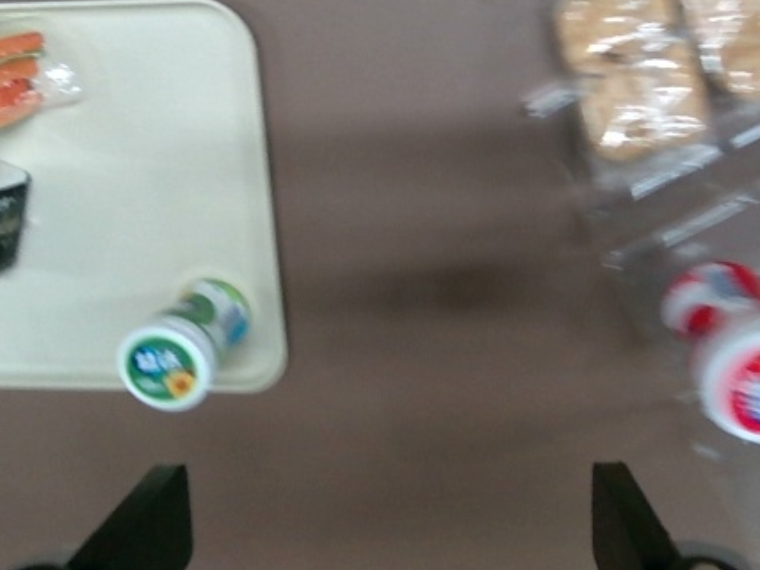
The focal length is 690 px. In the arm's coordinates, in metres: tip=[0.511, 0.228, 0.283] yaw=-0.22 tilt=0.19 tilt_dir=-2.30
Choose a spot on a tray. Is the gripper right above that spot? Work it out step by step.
Tray: pixel (130, 162)
Spot straight below the gripper: (469, 181)
Offset right in the picture ≈ -0.224 m
Offset up in the picture ≈ 0.016 m
Picture right, in the arm's axes = (cos(yaw), sin(yaw)) = (cos(-0.22), sin(-0.22)) = (0.976, -0.218)
Picture up, in the arm's axes = (-sin(yaw), cos(yaw)) = (0.218, 0.976)
Move = offset right * picture right + offset up * picture up = -0.224 * (0.976, -0.218) + 0.016 * (0.218, 0.976) = (-0.215, 0.064) m
New position = tip + move = (0.511, 0.228) + (-0.215, 0.064) = (0.296, 0.292) m
Length of the move = sqrt((-0.215)^2 + 0.064^2) = 0.224 m
Lined up (within 0.02 m)? 0.224 >= 0.02, so no
